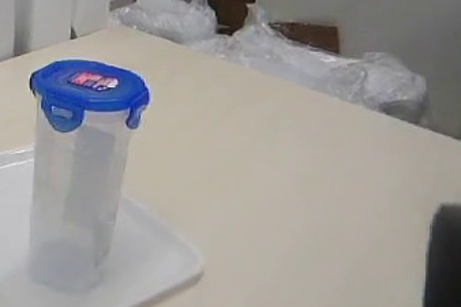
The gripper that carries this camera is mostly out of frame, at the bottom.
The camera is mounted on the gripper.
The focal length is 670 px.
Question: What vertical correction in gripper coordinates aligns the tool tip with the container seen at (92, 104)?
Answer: down by 8.7cm

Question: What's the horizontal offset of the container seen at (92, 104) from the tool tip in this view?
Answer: left by 4.1cm

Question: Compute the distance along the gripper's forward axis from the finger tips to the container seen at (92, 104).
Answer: 35.1cm

